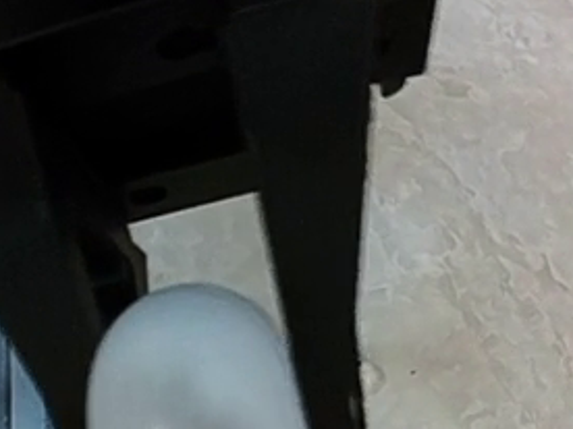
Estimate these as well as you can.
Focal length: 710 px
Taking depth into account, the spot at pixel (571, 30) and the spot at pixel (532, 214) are 16.3 centimeters apart.
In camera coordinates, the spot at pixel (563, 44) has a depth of 47.1 centimeters.
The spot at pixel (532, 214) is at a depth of 40.9 centimeters.
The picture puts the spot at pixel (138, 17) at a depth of 9.5 centimeters.
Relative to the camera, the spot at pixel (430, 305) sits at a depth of 38.4 centimeters.
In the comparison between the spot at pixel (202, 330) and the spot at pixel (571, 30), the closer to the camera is the spot at pixel (202, 330).
